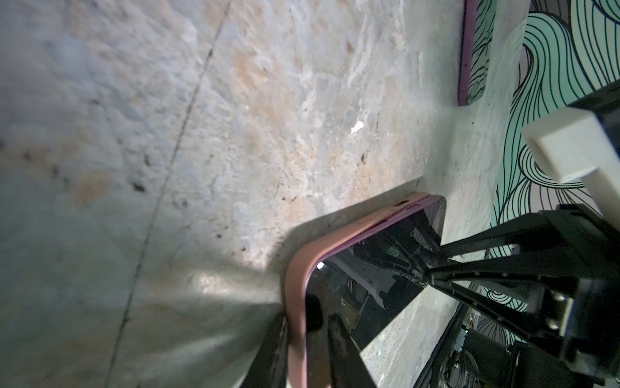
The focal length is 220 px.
1. Which way, up or down in the wrist camera picture, should the jaws move so they point straight at the pink phone case seen at column 297, row 302?
Up
2. Find the depth of the pink phone case seen at column 297, row 302. Round it.
9 cm
